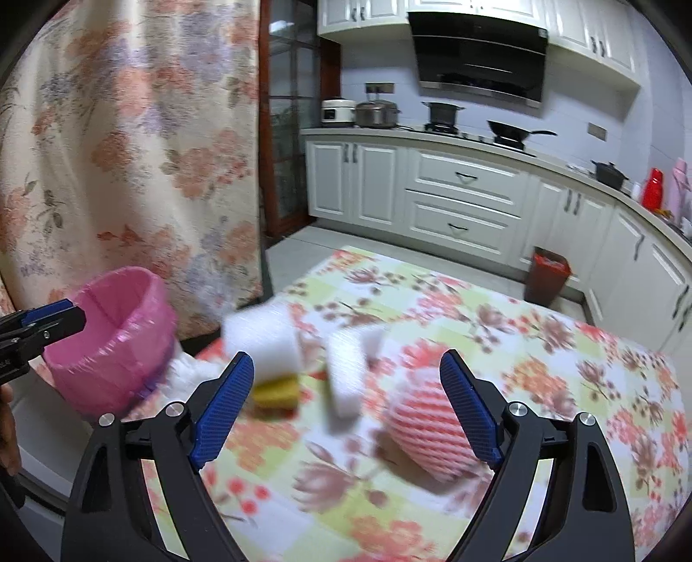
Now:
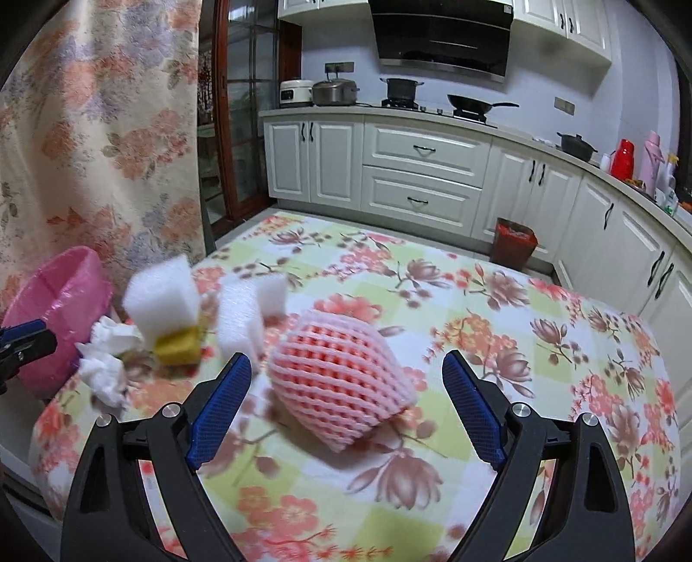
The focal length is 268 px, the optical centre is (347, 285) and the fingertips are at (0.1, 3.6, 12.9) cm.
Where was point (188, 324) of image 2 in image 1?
[294, 371]
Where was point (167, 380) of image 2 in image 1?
[262, 421]
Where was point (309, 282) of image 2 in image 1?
[394, 326]
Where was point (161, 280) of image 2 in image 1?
[268, 329]
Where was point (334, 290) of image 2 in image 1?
[417, 334]
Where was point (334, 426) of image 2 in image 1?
[447, 461]
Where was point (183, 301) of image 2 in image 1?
[291, 350]
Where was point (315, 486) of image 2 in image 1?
[419, 511]
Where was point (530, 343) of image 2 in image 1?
[577, 383]
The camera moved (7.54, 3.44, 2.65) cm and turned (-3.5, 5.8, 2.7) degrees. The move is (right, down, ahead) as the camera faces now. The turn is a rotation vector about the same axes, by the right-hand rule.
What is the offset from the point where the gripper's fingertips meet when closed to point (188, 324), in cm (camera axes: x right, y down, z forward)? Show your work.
Match in image 1: (294, 371)
Lens distortion: too large to triangulate
Depth by eye ~ 21.5 cm
Right of the camera ~ -14.7 cm
Down from the camera ~ 3.6 cm
Offset = (right, down, depth) - fingertips = (-14.7, 3.6, 21.5) - (0.1, 3.6, 12.9) = (-14.8, 0.0, 8.6) cm
Between the fingers? no
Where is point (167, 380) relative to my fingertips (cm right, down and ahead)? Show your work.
Match in image 1: (262, 421)
Lens distortion: too large to triangulate
Depth by eye ~ 20.8 cm
Right of the camera ~ -17.8 cm
Down from the camera ~ 9.3 cm
Offset = (right, down, depth) - fingertips = (-17.8, 9.3, 20.8) - (0.1, 3.6, 12.9) = (-17.9, 5.7, 7.9) cm
Between the fingers? no
